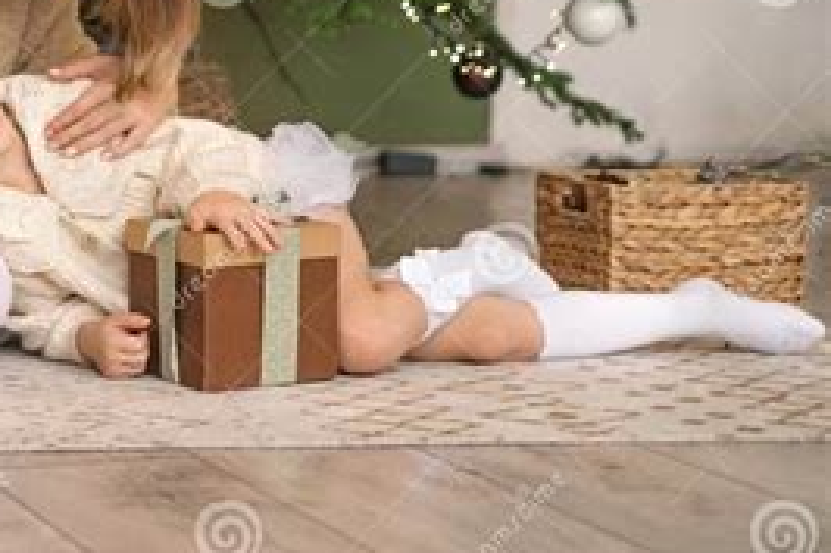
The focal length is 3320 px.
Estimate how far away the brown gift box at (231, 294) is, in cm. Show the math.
Opposite edges: (129, 302), (338, 302)
Actual span: about 19.0 cm
Span in pixels = 338 - 129 = 209 px
Distance from the camera = focal length * actual span / span in pixels = 3320 * 19.0 / 209 = 301.8 cm
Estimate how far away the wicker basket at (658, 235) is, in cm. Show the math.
Opposite edges: (533, 220), (810, 240)
Actual span: about 29.1 cm
Span in pixels = sqrt((810 - 533)^2 + (240 - 220)^2) = 278 px
Distance from the camera = focal length * actual span / span in pixels = 3320 * 29.1 / 278 = 347.5 cm
